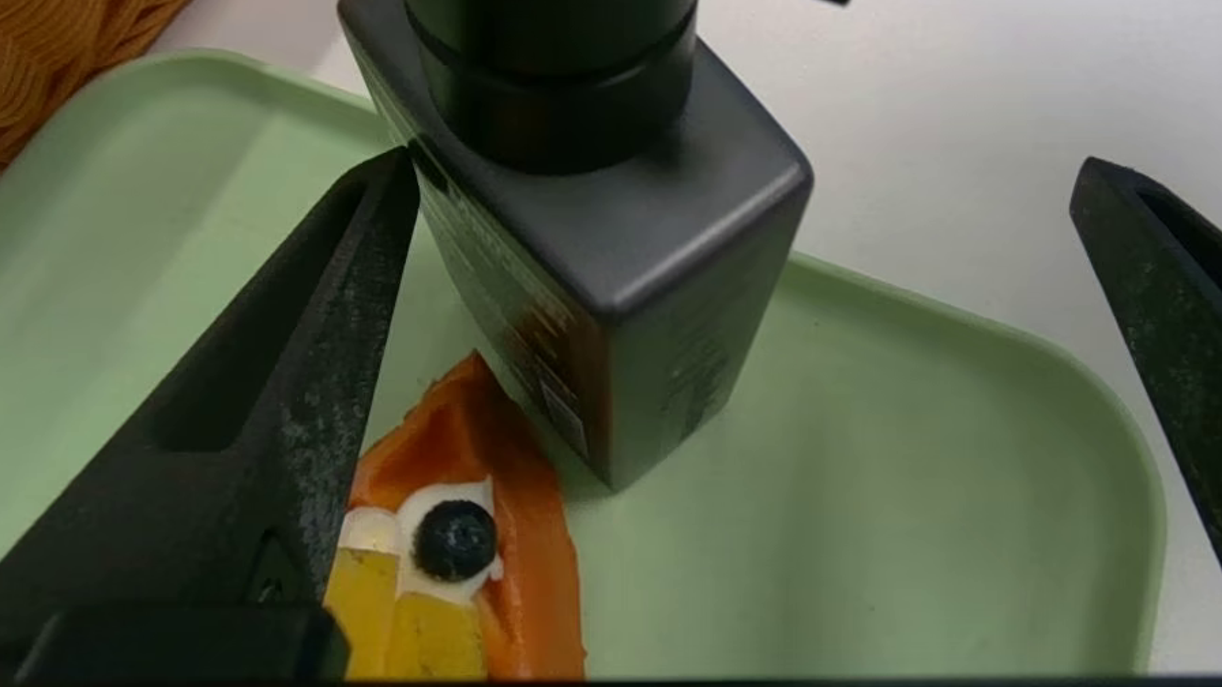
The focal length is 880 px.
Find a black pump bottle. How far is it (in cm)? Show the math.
Location: (612, 235)
Edges: (351, 48), (806, 161)
Apparent size = sqrt((806 - 351)^2 + (161 - 48)^2) = 469 px
Real size: about 5.6 cm
Distance from the camera = focal length * real size / apparent size = 880 * 5.6 / 469 = 10.5 cm
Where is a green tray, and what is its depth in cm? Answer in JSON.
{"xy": [895, 480], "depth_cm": 18.7}
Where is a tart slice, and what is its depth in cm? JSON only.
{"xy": [488, 533], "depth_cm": 14.0}
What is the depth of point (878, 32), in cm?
24.0
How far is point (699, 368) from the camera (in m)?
0.136
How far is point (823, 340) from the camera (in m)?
0.201
